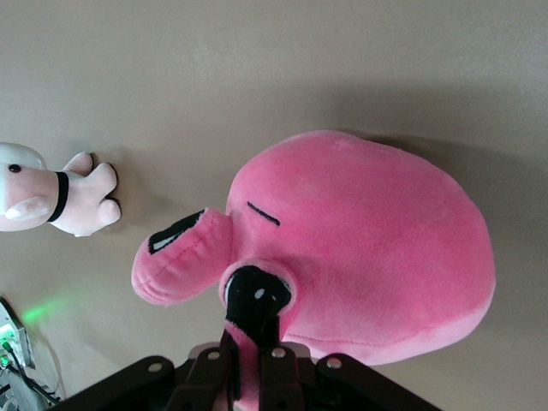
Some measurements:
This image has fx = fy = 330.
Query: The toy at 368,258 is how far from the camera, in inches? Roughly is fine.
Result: Roughly 6 in.
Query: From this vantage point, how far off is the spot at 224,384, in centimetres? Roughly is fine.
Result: Roughly 10 cm.
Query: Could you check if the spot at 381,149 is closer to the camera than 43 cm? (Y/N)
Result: Y.
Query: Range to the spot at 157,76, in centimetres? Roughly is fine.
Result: Roughly 39 cm.
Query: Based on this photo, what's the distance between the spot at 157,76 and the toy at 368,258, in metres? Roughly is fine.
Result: Roughly 0.35 m.
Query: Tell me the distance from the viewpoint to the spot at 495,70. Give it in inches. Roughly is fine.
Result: Roughly 9 in.
